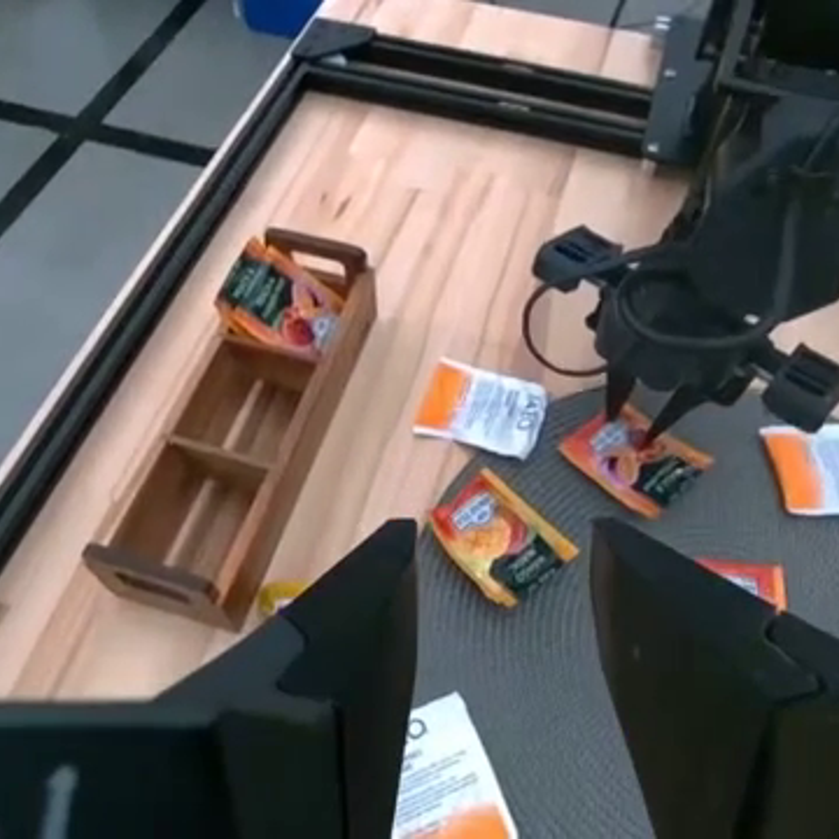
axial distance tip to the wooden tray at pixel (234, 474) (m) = 0.306
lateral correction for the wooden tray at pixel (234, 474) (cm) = 13.1 to the left
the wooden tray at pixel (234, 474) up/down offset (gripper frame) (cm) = 12.1 down
